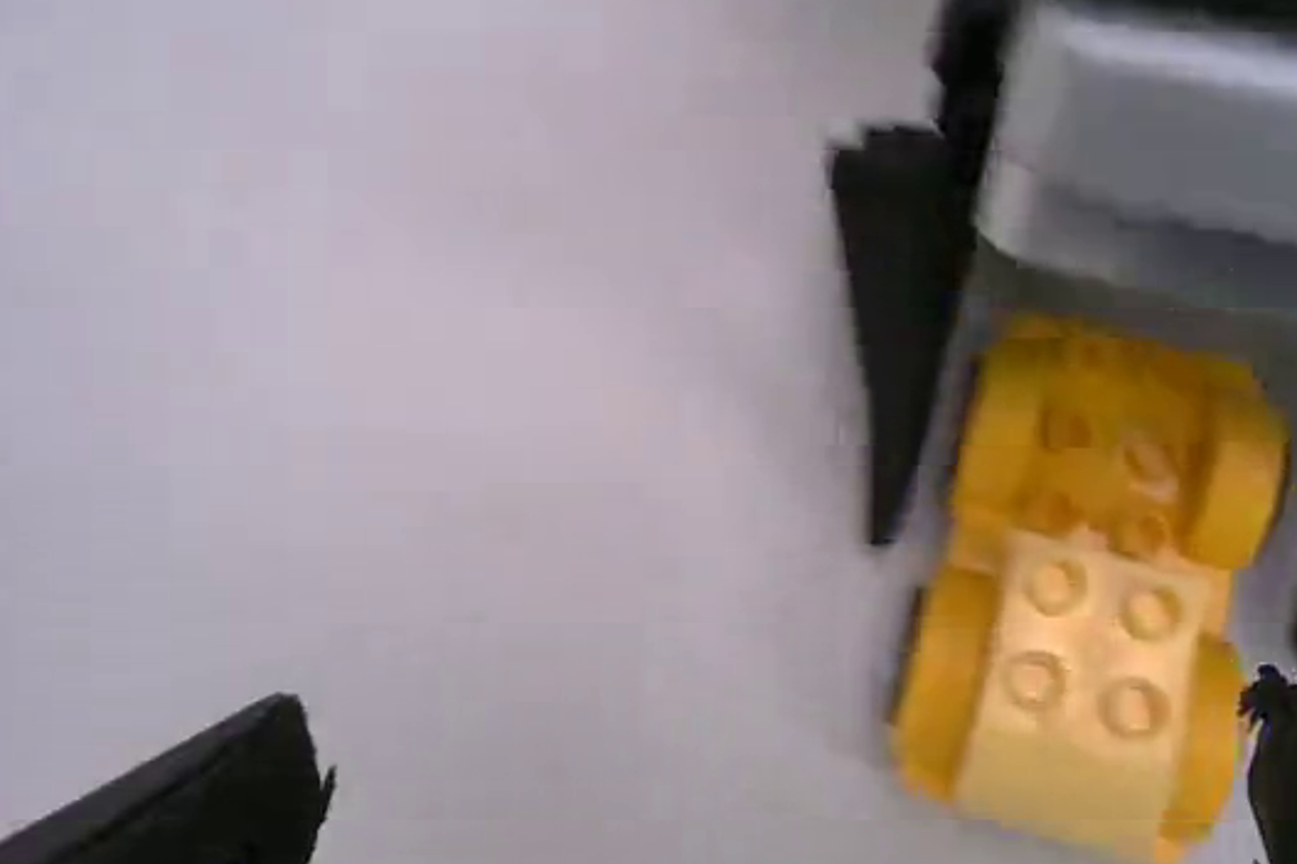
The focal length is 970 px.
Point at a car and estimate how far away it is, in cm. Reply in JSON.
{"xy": [1106, 424], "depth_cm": 18.7}
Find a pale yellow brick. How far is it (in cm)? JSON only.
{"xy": [1086, 663], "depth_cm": 15.8}
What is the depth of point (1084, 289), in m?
0.219
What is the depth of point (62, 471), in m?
0.228
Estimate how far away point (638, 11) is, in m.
0.254
